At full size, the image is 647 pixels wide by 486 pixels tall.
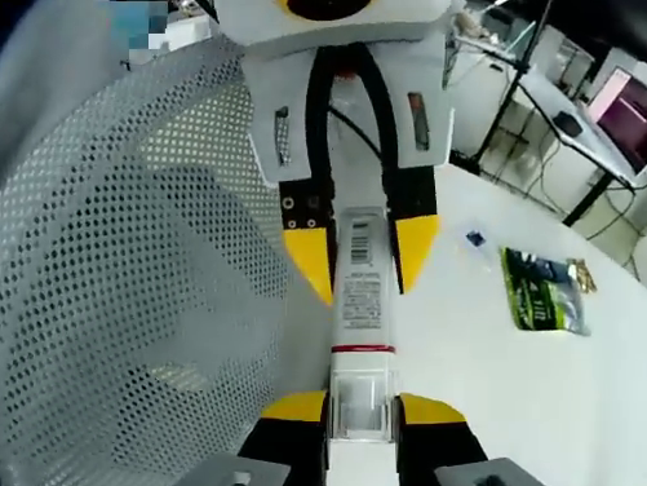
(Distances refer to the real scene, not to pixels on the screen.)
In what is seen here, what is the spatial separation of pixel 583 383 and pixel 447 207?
297 mm

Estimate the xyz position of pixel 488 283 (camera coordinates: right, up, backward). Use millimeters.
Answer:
(182, -42, -260)

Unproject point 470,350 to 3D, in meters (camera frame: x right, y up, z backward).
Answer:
(0.136, -0.100, -0.214)

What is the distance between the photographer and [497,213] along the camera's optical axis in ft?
1.093

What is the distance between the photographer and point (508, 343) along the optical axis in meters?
0.218

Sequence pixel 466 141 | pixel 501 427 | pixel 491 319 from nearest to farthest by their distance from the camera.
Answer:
pixel 501 427 → pixel 491 319 → pixel 466 141

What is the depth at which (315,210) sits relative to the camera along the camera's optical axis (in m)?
0.119

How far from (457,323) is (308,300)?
14.4 cm

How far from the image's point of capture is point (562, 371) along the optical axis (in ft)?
0.637

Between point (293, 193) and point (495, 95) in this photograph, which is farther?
point (495, 95)

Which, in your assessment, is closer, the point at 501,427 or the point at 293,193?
the point at 293,193

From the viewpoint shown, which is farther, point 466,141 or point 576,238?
point 466,141

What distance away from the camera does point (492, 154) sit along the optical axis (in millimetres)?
1708

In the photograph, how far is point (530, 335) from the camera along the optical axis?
0.729 ft

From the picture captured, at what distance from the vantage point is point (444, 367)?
0.204 m

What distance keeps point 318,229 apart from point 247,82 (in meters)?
0.075

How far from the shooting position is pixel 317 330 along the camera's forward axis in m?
0.224

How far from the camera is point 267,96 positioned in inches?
4.11

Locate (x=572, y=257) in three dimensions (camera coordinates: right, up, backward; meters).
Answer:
(0.393, -0.012, -0.301)

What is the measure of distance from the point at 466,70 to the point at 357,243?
5.308ft

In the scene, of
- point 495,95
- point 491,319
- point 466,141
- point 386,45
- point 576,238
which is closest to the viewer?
point 386,45

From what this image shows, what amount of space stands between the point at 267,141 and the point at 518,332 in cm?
29.0

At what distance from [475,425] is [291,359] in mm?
172
